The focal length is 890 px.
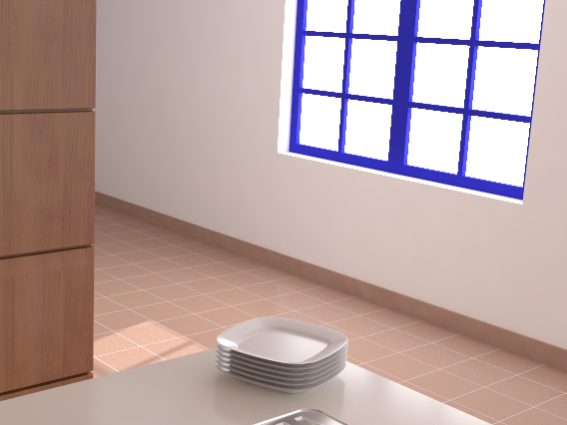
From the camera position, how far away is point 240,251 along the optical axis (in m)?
5.70

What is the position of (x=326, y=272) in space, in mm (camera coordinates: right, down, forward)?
(250, 349, 5115)

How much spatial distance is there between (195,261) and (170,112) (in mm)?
1227

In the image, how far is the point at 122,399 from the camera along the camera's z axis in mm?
1568

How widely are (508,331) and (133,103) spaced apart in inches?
135

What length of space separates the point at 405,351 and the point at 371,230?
88 cm

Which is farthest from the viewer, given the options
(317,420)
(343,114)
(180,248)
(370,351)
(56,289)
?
(180,248)

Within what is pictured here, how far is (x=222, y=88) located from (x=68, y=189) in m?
3.27

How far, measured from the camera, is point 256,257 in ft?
18.3

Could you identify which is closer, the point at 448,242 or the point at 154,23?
the point at 448,242

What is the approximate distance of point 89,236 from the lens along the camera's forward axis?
102 inches

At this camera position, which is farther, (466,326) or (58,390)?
(466,326)

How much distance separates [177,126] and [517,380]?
3129 millimetres

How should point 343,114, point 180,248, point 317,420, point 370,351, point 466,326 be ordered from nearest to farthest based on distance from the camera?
point 317,420, point 370,351, point 466,326, point 343,114, point 180,248

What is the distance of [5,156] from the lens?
2368 millimetres

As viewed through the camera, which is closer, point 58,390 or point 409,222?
point 58,390

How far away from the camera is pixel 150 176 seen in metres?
6.42

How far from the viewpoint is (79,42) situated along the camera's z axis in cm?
245

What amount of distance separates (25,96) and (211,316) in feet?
7.52

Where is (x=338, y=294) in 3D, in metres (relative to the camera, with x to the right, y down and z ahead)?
(0.31, 0.46, 4.98)

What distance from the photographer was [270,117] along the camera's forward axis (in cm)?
537

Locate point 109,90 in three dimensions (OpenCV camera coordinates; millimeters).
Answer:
(-1328, -931, 6721)

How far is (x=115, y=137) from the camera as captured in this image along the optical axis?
6.73m
